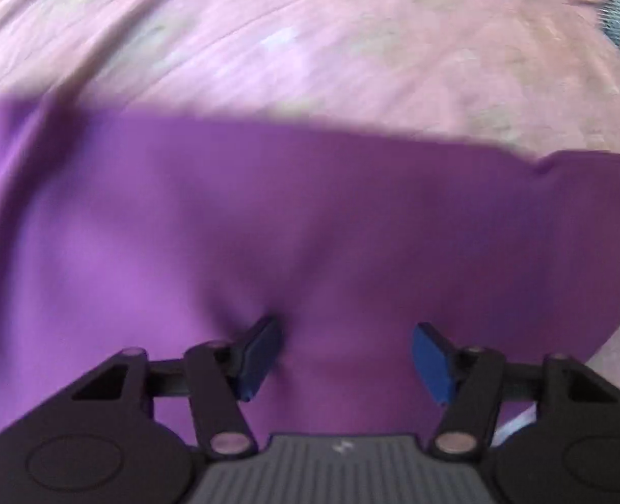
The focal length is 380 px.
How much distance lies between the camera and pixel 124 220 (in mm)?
168

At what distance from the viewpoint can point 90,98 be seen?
0.190 meters

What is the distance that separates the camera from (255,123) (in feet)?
0.694

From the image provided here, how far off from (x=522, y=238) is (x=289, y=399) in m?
0.172

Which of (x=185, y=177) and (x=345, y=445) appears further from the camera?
(x=185, y=177)

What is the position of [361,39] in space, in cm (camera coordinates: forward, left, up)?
(28.2, -4.0, 17.9)

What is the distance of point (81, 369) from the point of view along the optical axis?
145 millimetres

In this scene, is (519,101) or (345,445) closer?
(345,445)

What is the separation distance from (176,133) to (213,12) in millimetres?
130

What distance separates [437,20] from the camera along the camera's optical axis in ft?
1.119

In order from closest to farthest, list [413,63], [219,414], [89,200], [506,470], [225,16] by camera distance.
[506,470], [219,414], [89,200], [225,16], [413,63]

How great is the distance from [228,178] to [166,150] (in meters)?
0.039

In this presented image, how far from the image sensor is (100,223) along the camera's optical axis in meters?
0.164

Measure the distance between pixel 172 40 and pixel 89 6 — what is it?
0.091 meters

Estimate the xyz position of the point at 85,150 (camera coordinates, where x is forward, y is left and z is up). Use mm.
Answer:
(175, 123, 54)

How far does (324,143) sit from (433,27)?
0.783 feet

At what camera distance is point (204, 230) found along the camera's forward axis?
179 mm

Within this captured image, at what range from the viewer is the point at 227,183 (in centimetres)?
19.0

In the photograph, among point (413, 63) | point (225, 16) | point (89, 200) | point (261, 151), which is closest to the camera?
point (89, 200)

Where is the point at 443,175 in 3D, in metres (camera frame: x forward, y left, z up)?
(0.210, -0.078, 0.045)

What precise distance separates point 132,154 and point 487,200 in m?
0.207

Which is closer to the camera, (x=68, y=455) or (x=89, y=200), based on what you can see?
(x=68, y=455)

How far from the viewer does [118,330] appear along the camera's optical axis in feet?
0.503
